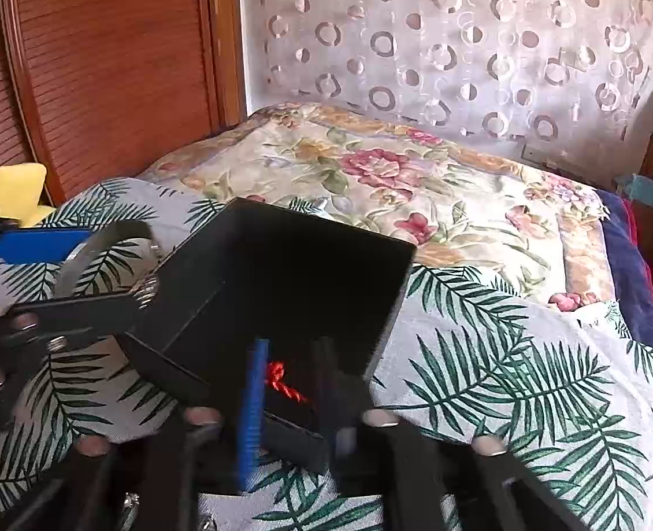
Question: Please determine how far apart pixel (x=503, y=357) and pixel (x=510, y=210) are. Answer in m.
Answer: They're about 0.807m apart.

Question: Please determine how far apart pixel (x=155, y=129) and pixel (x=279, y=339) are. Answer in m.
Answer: They're about 1.027m apart.

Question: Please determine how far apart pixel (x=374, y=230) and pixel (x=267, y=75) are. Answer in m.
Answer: They're about 1.708m apart.

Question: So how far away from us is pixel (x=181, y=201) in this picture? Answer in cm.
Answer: The camera is 33.7cm from pixel (x=181, y=201).

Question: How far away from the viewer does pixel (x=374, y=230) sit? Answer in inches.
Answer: Maybe 30.2in.

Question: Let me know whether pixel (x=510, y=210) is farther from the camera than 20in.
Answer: Yes

